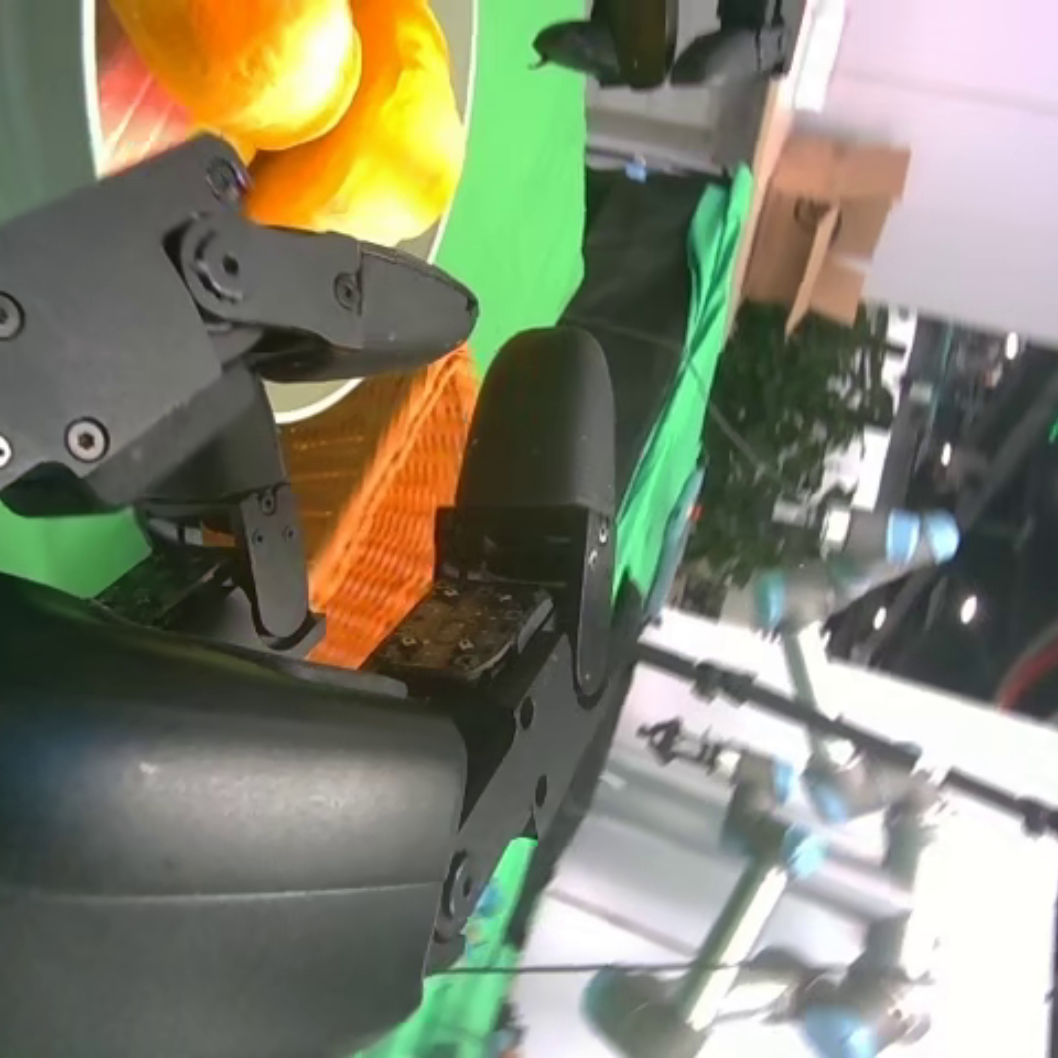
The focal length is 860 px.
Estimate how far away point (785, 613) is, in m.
1.607
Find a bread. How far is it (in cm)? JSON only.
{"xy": [292, 89], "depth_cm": 21.2}
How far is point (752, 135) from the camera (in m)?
2.020
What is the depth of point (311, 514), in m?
0.347
